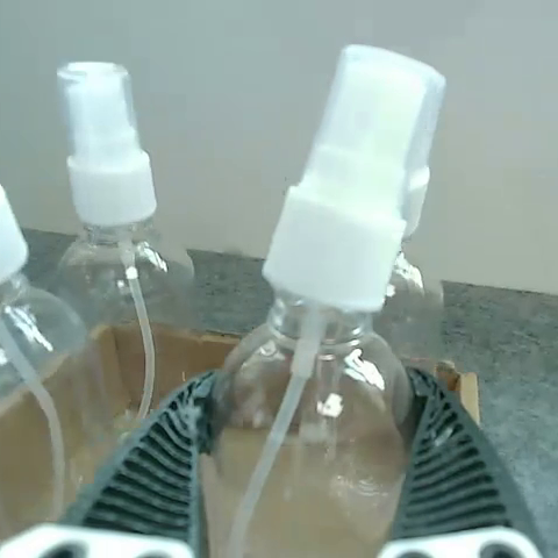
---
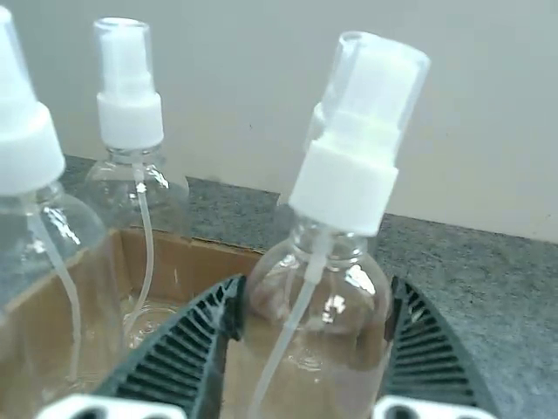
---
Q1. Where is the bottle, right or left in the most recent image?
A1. Left

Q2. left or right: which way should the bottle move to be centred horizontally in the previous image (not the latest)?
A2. Right

